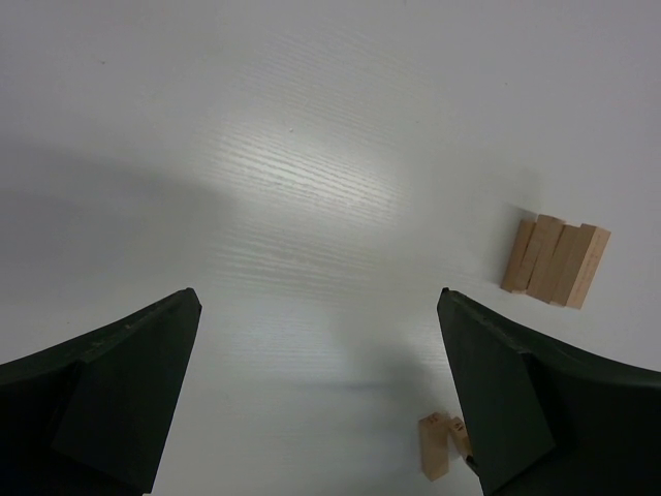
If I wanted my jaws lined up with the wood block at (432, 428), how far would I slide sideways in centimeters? Roughly 10.7 cm right.
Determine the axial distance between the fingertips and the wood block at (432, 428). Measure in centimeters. It's 4.2 cm.
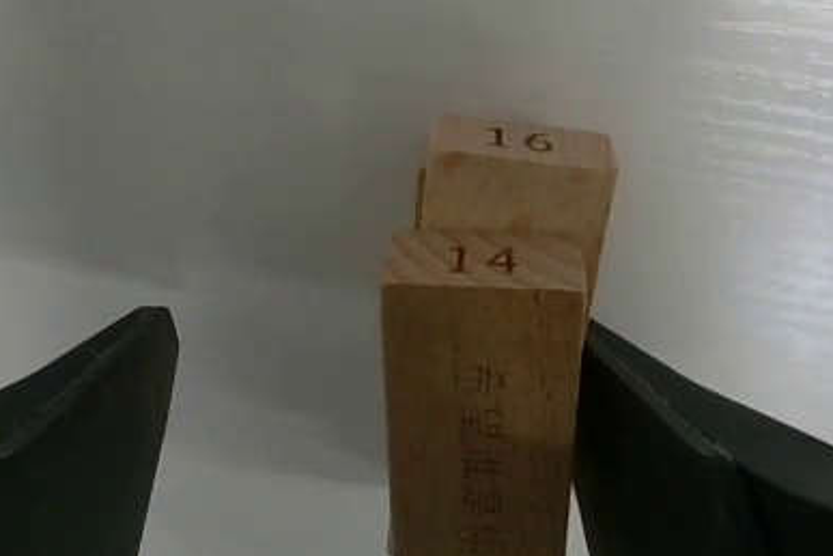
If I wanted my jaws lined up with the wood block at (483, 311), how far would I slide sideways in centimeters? Roughly 1.6 cm right.
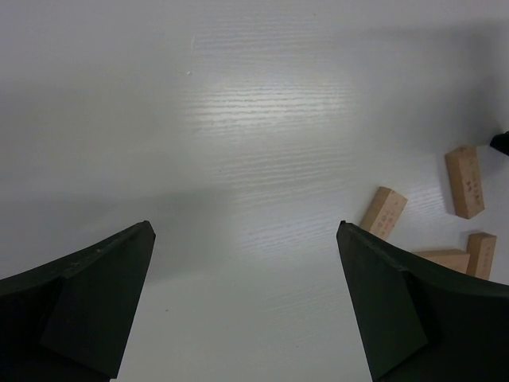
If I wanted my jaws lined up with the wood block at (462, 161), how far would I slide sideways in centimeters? Roughly 21.3 cm right.
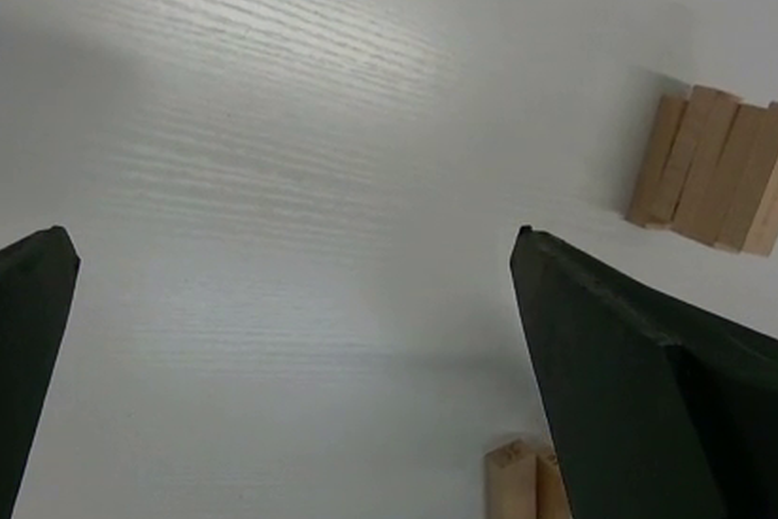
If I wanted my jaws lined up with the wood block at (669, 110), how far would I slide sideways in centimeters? Roughly 19.8 cm right.
